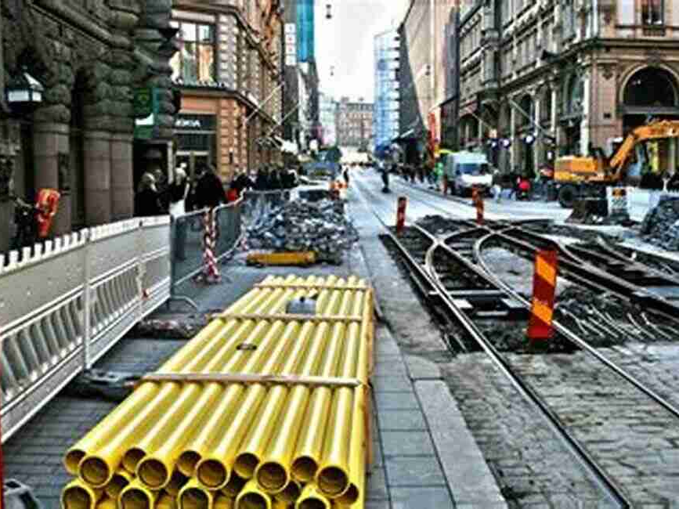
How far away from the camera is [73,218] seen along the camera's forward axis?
22676 millimetres

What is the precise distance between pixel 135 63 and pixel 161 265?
45.1 feet

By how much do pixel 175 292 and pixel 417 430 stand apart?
7135mm

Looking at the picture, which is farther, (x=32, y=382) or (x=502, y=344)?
(x=502, y=344)

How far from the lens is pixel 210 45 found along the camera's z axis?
4990 cm

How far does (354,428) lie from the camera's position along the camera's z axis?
16.8ft

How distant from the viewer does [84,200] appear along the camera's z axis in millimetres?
23000

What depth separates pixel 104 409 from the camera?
25.1 feet

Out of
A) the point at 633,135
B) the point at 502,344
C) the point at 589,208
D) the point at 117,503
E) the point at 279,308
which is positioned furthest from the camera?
the point at 633,135

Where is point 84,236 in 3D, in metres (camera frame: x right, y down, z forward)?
(-2.10, -0.15, 8.68)

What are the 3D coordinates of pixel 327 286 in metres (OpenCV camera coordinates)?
(-0.12, 0.33, 10.88)

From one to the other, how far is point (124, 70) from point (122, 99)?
68 cm

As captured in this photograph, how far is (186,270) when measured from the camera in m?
14.9

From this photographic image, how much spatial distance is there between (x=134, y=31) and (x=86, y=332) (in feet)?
58.0

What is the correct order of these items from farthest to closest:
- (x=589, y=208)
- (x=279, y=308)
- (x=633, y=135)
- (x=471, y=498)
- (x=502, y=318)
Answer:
1. (x=633, y=135)
2. (x=589, y=208)
3. (x=502, y=318)
4. (x=279, y=308)
5. (x=471, y=498)

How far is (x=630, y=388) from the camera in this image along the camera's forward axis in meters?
9.14

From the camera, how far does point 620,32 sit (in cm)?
5615

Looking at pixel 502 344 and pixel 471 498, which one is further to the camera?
pixel 502 344

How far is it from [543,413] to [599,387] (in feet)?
4.04

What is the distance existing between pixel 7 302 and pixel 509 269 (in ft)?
47.7

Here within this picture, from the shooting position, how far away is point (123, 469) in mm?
4546

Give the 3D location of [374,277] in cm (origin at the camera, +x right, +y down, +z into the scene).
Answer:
(63, 41, 1866)

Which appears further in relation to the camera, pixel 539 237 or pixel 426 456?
pixel 539 237
